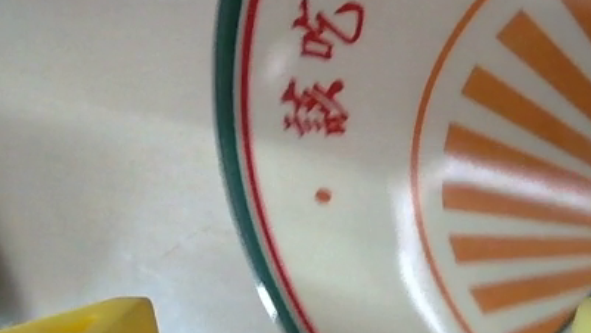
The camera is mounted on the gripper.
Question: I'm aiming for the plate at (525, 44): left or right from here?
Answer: Right

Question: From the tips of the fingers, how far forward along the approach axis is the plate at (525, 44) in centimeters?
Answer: Roughly 2.8 cm

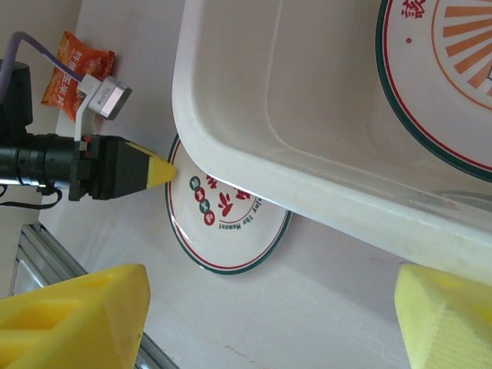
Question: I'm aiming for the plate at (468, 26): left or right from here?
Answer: Right

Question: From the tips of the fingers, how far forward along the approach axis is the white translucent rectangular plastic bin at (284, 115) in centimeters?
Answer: Roughly 11.2 cm

